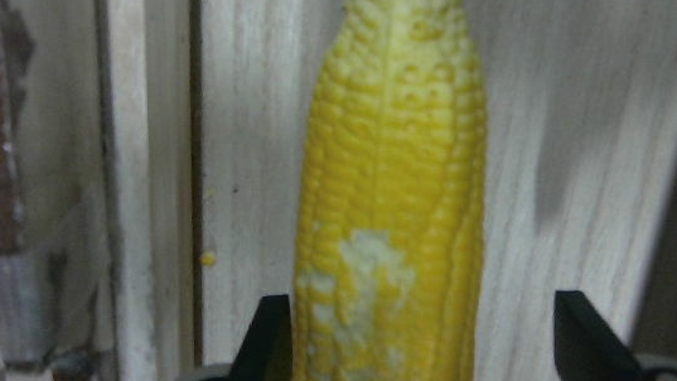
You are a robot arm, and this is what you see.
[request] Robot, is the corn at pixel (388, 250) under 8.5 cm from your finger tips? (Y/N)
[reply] Y
